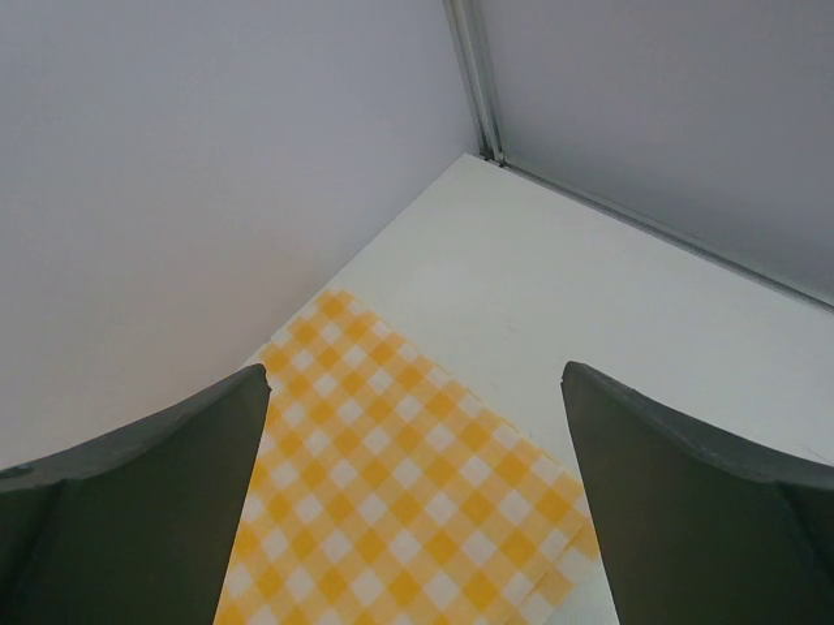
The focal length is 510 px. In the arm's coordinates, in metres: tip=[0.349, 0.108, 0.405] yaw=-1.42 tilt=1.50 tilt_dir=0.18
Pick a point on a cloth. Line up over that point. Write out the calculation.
Cloth: at (400, 507)
Spot straight below the gripper: (550, 576)
Gap right in the image ≈ -0.140 m
Gap up in the image ≈ 0.070 m
Image right, in the arm's axes = (cos(yaw), sin(yaw)) = (cos(-1.42), sin(-1.42)) = (0.150, -0.989)
Image up, in the arm's axes = (-sin(yaw), cos(yaw)) = (0.989, 0.150)
Move = gap right × image right + gap up × image up = -0.140 × (0.150, -0.989) + 0.070 × (0.989, 0.150) = (0.048, 0.149) m
Goal = tip + move = (0.349, 0.108) + (0.048, 0.149) = (0.397, 0.257) m
Length of the move = √(0.048² + 0.149²) = 0.157 m
Already lined up (within 0.02 m)? 0.157 ≥ 0.02, so no
